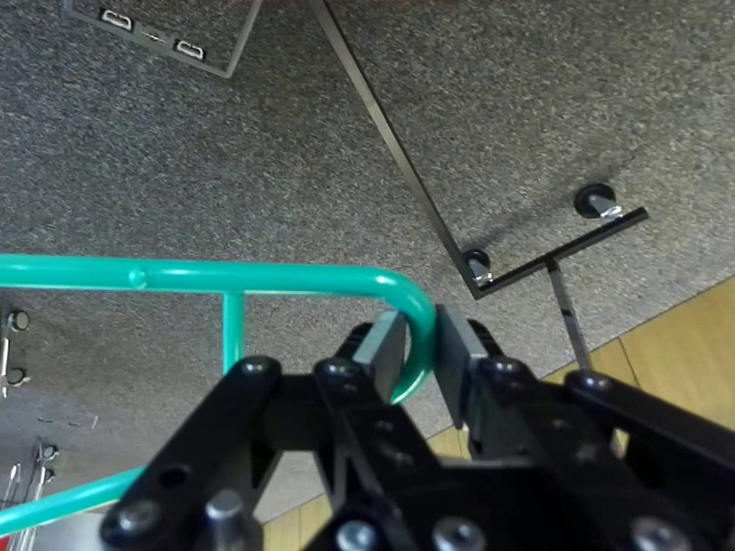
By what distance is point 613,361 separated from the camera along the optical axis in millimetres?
2223

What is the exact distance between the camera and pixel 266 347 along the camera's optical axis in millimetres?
2107

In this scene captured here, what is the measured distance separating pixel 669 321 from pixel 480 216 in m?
1.002

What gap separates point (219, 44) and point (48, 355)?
1626mm

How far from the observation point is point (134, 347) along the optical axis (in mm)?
2024

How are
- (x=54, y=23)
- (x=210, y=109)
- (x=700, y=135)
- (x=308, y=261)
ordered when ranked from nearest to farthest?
(x=54, y=23)
(x=210, y=109)
(x=700, y=135)
(x=308, y=261)

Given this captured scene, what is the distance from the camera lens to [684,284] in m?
1.944

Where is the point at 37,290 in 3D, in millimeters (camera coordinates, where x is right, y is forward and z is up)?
(-1121, 1672, -51)

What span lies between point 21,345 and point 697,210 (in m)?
2.393

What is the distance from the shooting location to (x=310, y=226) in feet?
5.029

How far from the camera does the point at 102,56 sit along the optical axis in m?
1.049

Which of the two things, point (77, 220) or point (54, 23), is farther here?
point (77, 220)

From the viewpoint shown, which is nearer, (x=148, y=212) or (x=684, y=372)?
(x=148, y=212)

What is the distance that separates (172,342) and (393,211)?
3.559ft

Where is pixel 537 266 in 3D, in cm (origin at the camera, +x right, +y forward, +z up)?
(47.0, 152.1, 2.5)

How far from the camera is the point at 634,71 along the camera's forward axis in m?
1.217

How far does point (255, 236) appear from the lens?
61.04 inches
